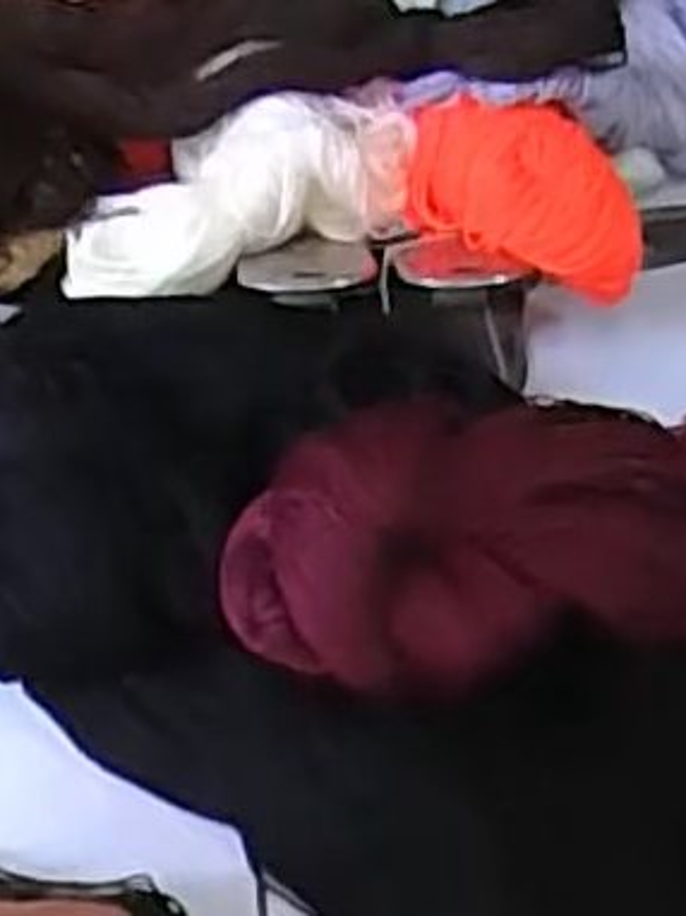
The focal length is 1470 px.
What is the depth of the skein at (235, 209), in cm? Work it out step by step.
Edges: (64, 251), (411, 140)
Actual size ≈ 14.9 cm
Apparent size = √((411 − 64)² + (251 − 140)²) = 364 px
Depth = focal length × actual size ÷ apparent size = 1470 × 14.9 ÷ 364 = 60.2 cm
